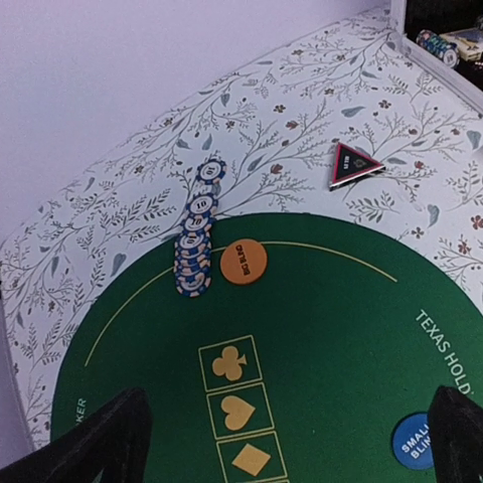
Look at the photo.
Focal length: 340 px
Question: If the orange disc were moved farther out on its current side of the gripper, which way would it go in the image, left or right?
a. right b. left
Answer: b. left

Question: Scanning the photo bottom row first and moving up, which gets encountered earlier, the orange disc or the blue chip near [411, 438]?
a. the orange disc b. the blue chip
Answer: b. the blue chip

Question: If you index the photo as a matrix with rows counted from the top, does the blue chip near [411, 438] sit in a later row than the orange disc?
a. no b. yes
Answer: b. yes

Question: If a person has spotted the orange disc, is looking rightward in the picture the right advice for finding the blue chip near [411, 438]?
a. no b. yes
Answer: b. yes

